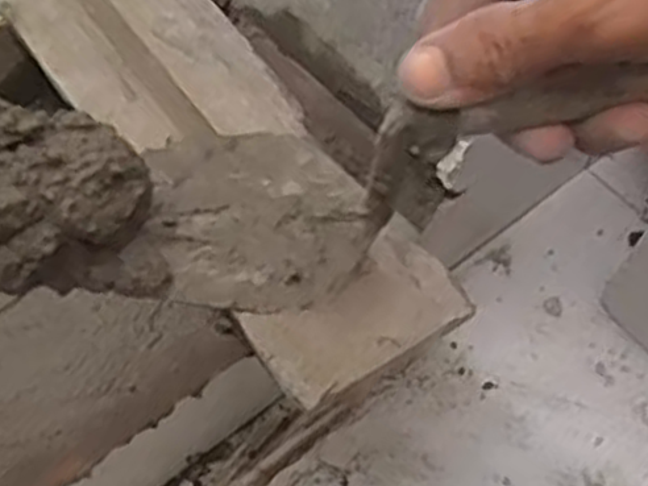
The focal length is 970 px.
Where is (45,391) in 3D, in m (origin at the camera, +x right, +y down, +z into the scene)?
(-0.136, 0.073, 0.462)

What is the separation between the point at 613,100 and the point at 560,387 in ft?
1.151

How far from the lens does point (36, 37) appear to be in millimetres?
567

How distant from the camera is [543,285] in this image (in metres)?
0.649

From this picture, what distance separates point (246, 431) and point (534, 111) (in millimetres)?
338

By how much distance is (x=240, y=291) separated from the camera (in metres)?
0.294

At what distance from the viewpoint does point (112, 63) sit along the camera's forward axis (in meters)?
0.557

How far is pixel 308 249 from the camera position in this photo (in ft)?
1.008

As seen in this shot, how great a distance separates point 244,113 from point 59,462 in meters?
0.193

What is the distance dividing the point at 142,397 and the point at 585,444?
277 mm

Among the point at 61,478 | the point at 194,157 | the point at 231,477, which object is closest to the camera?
the point at 194,157

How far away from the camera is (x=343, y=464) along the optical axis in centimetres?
56.4

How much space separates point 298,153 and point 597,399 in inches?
13.36

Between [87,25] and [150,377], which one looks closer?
[150,377]

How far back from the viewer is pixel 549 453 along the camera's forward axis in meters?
0.582

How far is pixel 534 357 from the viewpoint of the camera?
0.614 m

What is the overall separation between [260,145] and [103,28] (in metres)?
0.261

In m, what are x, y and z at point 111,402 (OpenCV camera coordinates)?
(-0.104, 0.078, 0.463)

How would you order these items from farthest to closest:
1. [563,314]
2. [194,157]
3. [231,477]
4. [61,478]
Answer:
[563,314], [231,477], [61,478], [194,157]

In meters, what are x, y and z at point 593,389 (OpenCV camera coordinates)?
(0.165, 0.091, 0.607)

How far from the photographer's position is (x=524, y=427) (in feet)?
1.934

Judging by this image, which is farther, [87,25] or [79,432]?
[87,25]
